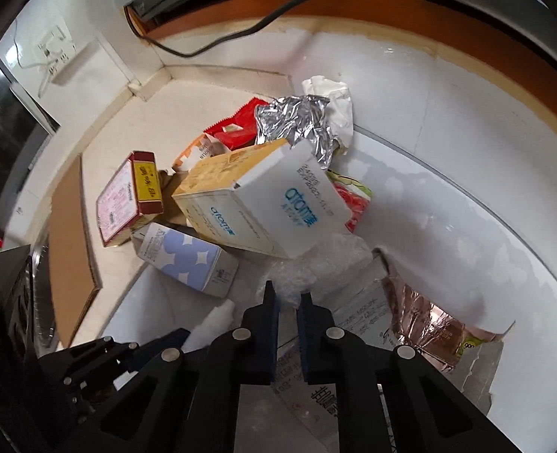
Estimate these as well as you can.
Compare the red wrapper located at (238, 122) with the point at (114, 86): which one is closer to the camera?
the red wrapper located at (238, 122)
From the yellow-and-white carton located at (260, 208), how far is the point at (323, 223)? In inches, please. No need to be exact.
roughly 1 in
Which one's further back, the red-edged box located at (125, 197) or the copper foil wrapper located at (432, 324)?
the red-edged box
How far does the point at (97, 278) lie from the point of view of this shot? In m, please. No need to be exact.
roughly 0.21 m
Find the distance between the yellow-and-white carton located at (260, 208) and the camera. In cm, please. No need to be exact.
roughly 10 cm
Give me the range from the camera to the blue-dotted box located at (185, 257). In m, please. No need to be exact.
roughly 0.15 m
